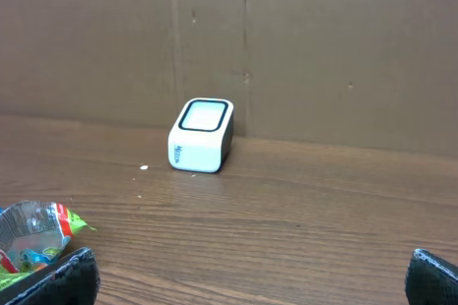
Input: Would you say the green packet is left or right of the gripper?
Output: Left.
Input: Moving forward 30 centimetres along where it's aimed, does the hand stay short of the green packet? Return a boolean.
Output: False
